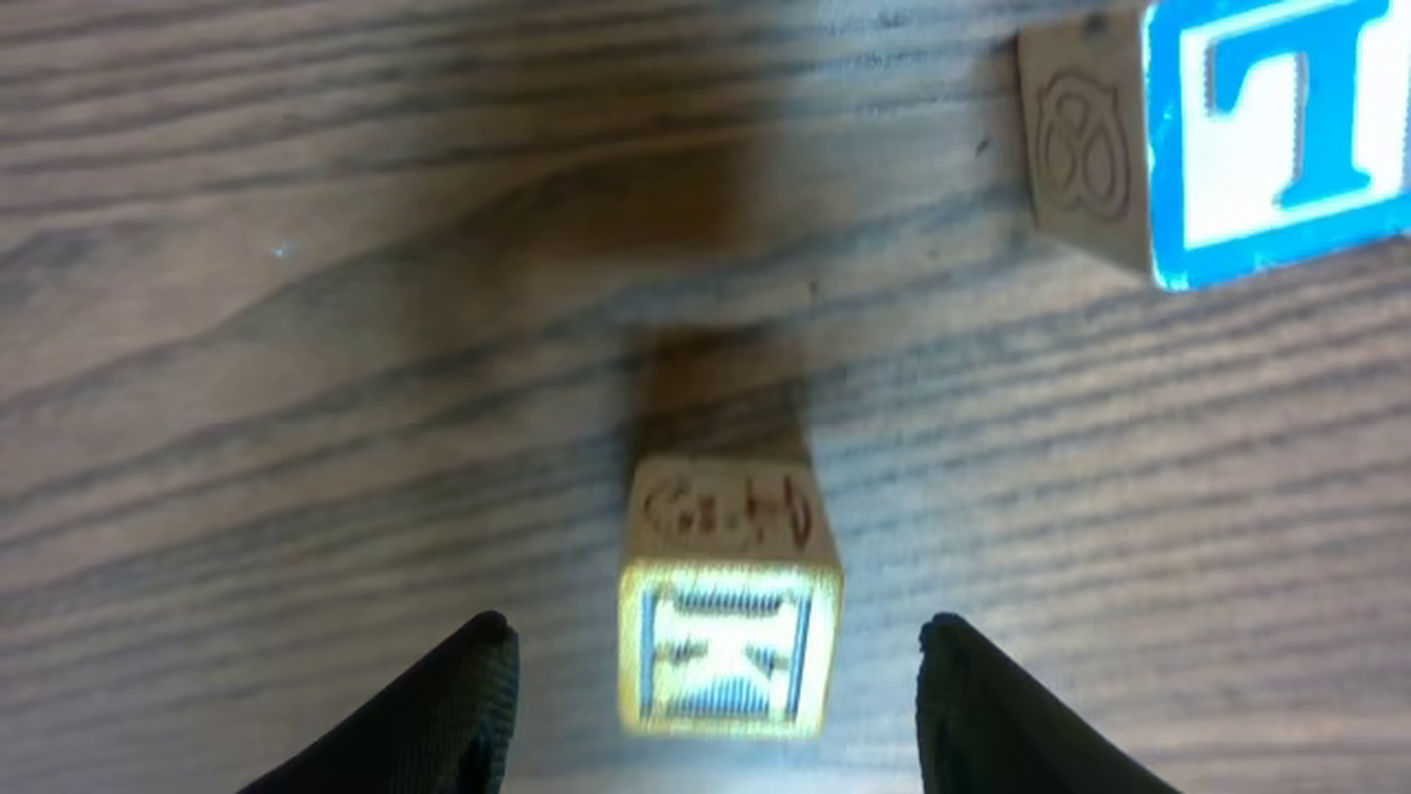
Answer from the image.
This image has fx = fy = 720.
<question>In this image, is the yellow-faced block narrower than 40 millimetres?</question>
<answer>Yes</answer>
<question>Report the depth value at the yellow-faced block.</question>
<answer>92 millimetres</answer>
